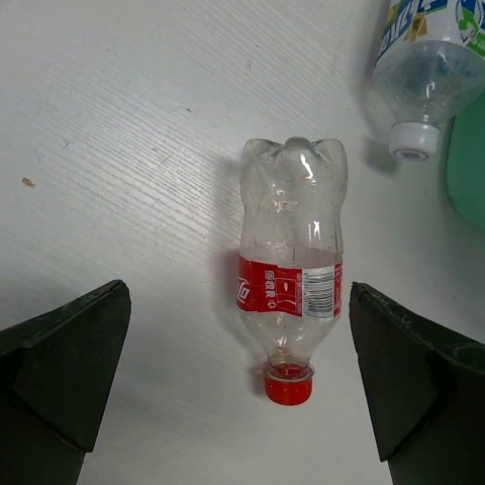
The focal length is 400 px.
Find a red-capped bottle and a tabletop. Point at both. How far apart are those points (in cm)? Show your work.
Red-capped bottle: at (292, 253), depth ≈ 21.2 cm
Tabletop: at (117, 131), depth ≈ 23.2 cm
Gap in the image plane ≈ 12.3 cm
Depth gap = 23.2 − 21.2 = 2.0 cm
Distance = √(gap in the image plane² + depth gap²) = √(12.3² + 2.0²) = 12.5 cm
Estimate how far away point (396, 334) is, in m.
0.10
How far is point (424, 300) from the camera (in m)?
0.31
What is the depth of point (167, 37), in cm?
24.0
